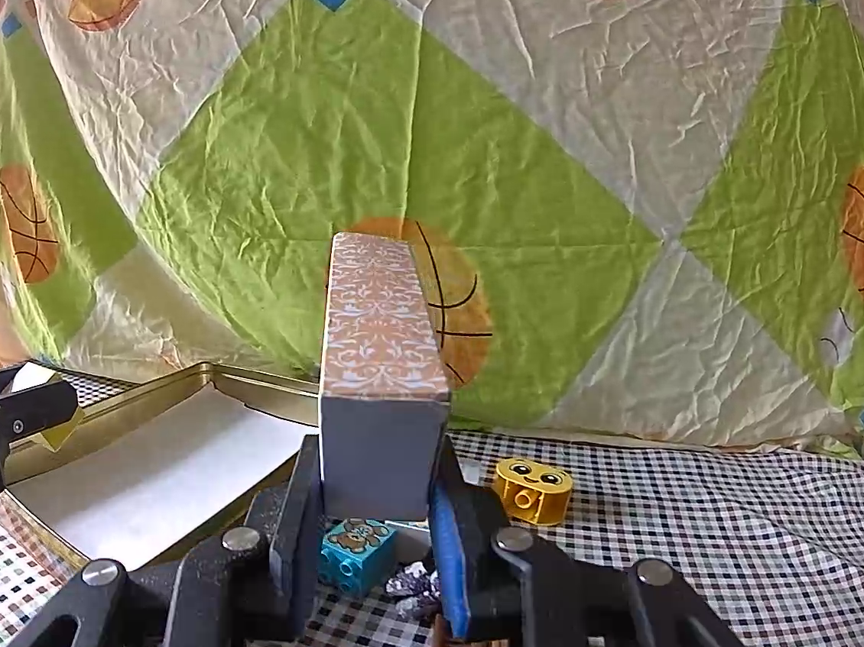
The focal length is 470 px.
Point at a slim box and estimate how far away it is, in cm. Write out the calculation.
Location: (382, 351)
Edges: (321, 376), (446, 378)
Apparent size = sqrt((446 - 321)^2 + (378 - 376)^2) = 125 px
Real size: about 2.4 cm
Distance = focal length * real size / apparent size = 470 * 2.4 / 125 = 9.0 cm
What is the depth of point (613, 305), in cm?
37.6
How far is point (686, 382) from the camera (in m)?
0.373
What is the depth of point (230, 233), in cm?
43.4
